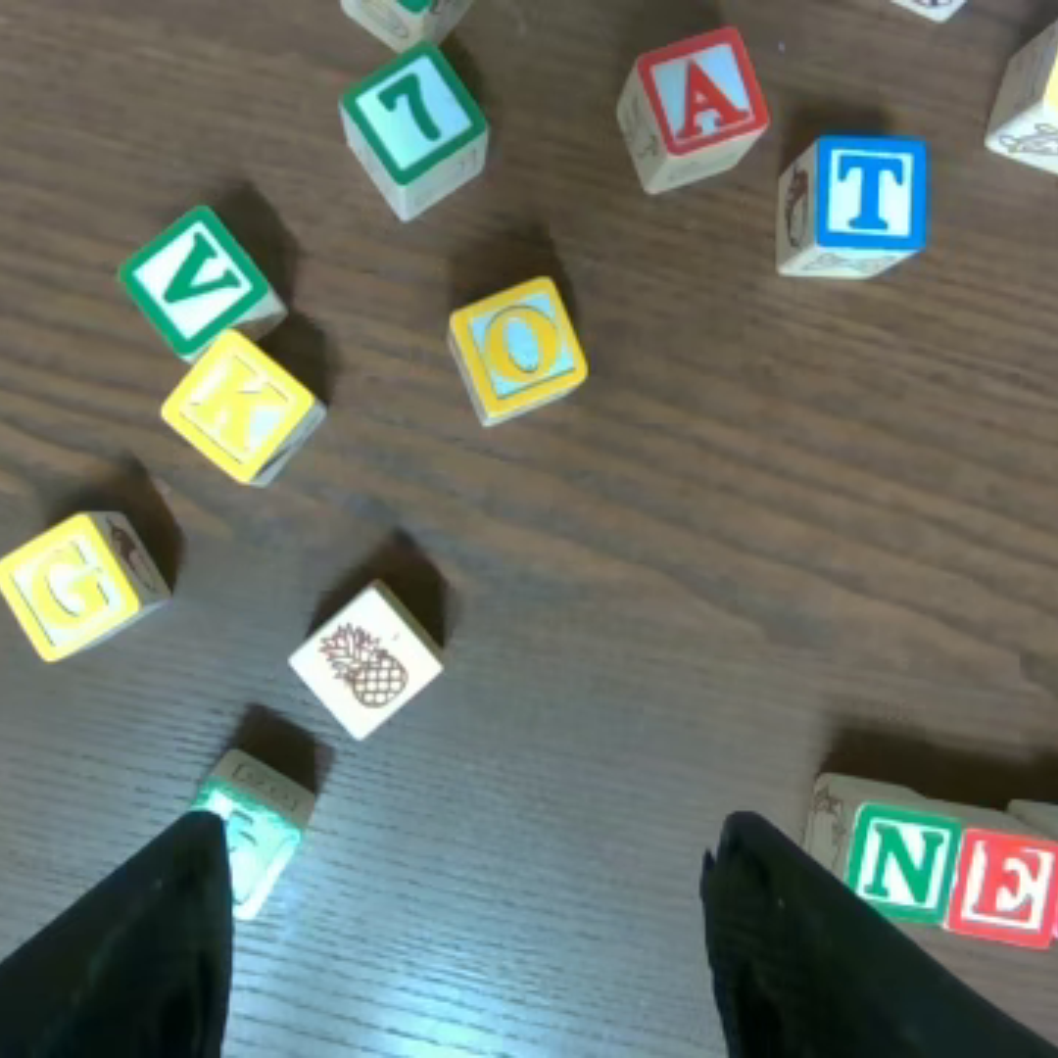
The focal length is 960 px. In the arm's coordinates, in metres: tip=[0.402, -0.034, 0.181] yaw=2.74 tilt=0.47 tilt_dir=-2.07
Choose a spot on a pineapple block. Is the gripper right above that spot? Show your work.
Pineapple block: pixel (368, 662)
Going straight down, the gripper lands at: (429, 667)
Offset right in the picture ≈ -0.017 m
Offset up in the picture ≈ 0.001 m
Picture right, in the arm's axes = (cos(yaw), sin(yaw)) = (cos(2.74), sin(2.74)) = (-0.920, 0.391)
Picture up, in the arm's axes = (-sin(yaw), cos(yaw)) = (-0.391, -0.920)
Move = offset right · picture right + offset up · picture up = -0.017 · (-0.920, 0.391) + 0.001 · (-0.391, -0.920) = (0.015, -0.008) m
Goal = tip + move = (0.402, -0.034) + (0.015, -0.008) = (0.417, -0.042) m
Length of the move = √(0.015² + (-0.008)²) = 0.017 m
Lined up (within 0.02 m)? 0.017 < 0.02, so yes
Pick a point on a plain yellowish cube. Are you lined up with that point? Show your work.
Plain yellowish cube: pixel (242, 409)
Going straight down, the gripper lands at: (429, 667)
Offset right in the picture ≈ -0.050 m
Offset up in the picture ≈ 0.067 m
Picture right, in the arm's axes = (cos(yaw), sin(yaw)) = (cos(2.74), sin(2.74)) = (-0.920, 0.391)
Picture up, in the arm's axes = (-sin(yaw), cos(yaw)) = (-0.391, -0.920)
Move = offset right · picture right + offset up · picture up = -0.050 · (-0.920, 0.391) + 0.067 · (-0.391, -0.920) = (0.020, -0.081) m
Goal = tip + move = (0.402, -0.034) + (0.020, -0.081) = (0.422, -0.115) m
Length of the move = √(0.020² + (-0.081)²) = 0.083 m
Lined up (within 0.02 m)? 0.083 ≥ 0.02, so no
